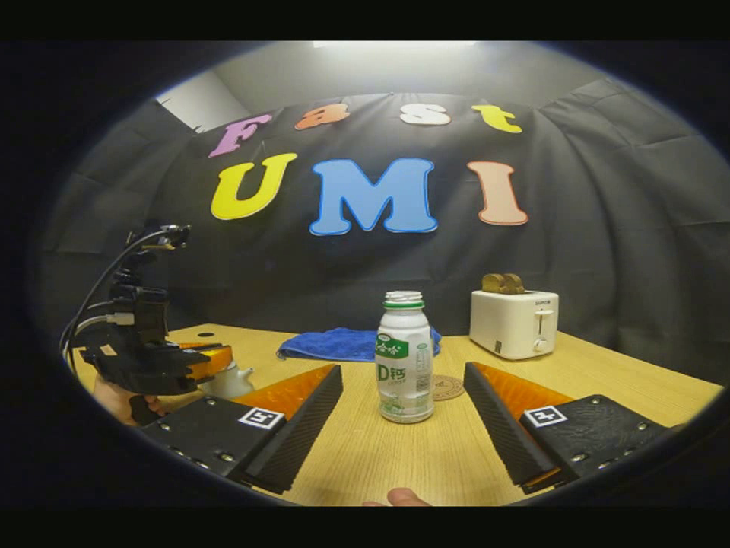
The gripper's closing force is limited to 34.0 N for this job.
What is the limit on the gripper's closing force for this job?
The gripper's closing force is limited to 34.0 N.

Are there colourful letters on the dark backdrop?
Yes, there are.

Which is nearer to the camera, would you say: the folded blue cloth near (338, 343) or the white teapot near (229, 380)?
the white teapot

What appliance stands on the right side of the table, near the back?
A white toaster

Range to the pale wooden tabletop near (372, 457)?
15.1 centimeters

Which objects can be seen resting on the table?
A bottle, a blue cloth, a toaster with bread, a round coaster and a small white pot-like item are on the table.

